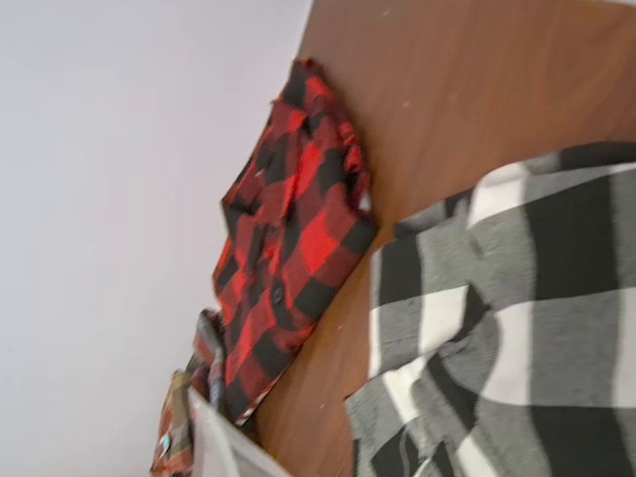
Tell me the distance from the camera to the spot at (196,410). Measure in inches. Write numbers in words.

twenty inches

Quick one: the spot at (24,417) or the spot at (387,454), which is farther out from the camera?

the spot at (24,417)

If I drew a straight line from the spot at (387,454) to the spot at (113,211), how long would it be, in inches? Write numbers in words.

sixteen inches

